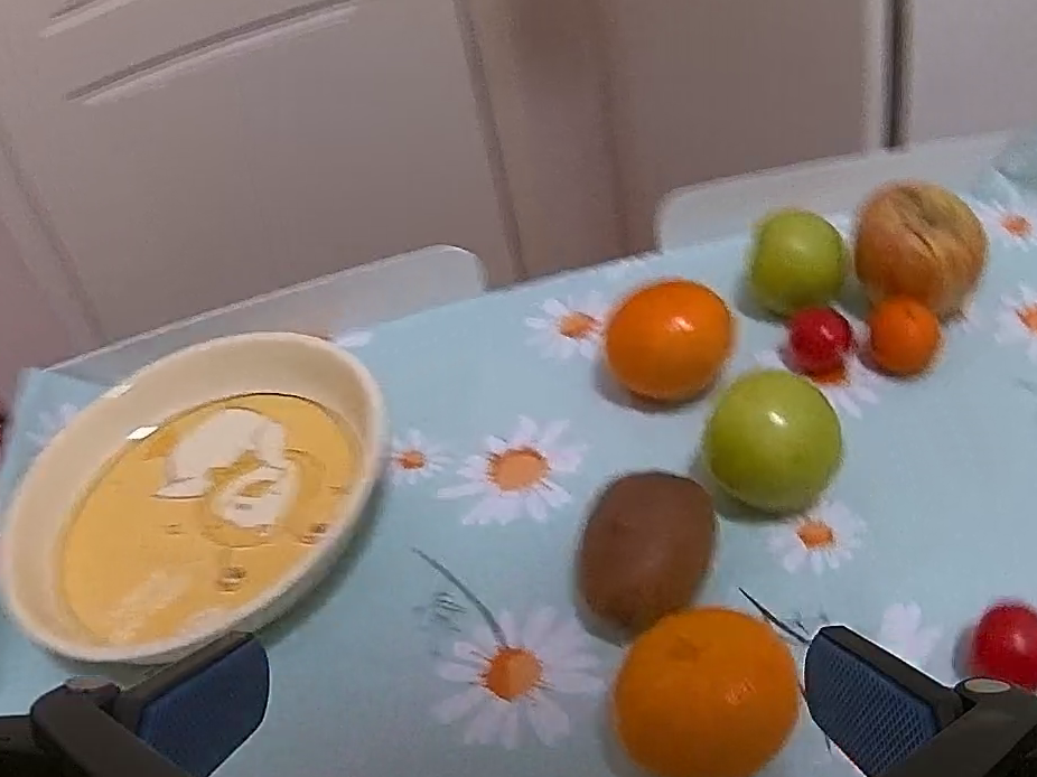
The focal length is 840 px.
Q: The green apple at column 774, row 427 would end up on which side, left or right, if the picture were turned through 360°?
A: Right.
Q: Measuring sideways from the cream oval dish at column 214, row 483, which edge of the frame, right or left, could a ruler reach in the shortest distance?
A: Left.
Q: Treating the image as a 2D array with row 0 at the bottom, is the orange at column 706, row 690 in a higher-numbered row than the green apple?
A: No.
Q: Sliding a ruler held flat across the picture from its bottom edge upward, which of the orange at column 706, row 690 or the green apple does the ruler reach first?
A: The orange.
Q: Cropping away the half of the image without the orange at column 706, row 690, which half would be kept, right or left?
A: Right.
